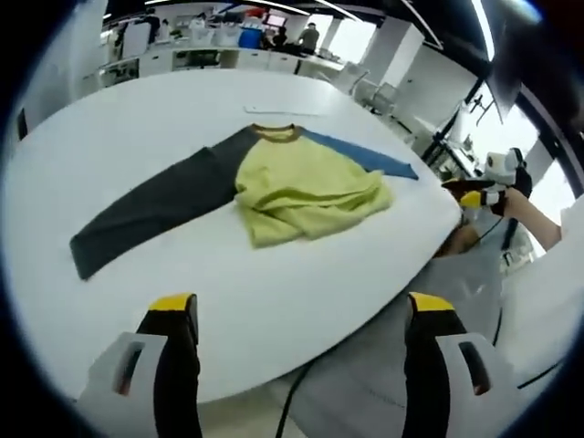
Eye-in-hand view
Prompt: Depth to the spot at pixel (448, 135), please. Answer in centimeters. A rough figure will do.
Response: 76 cm

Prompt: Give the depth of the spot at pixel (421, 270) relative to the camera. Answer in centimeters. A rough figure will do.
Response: 35 cm

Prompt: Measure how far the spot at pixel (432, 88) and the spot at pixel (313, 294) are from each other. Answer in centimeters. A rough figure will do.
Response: 527 cm

